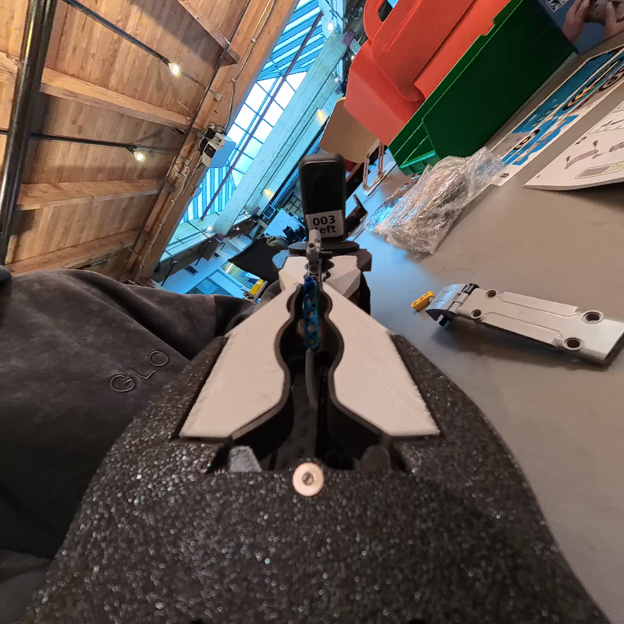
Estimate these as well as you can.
What's the range from the camera to the orange container seen at (398, 67)? Use a full sentence. The depth of the orange container seen at (398, 67) is 54.8 cm.
How far away from the viewer does the thin blue beam seen at (310, 320) sit? Use a full sentence. The thin blue beam seen at (310, 320) sits 14.1 cm from the camera.
Out of the spot at pixel (84, 455) and the spot at pixel (487, 578), which one is the farther away? Use a full sentence. Of the pair the spot at pixel (84, 455) and the spot at pixel (487, 578), the one farther out is the spot at pixel (84, 455).
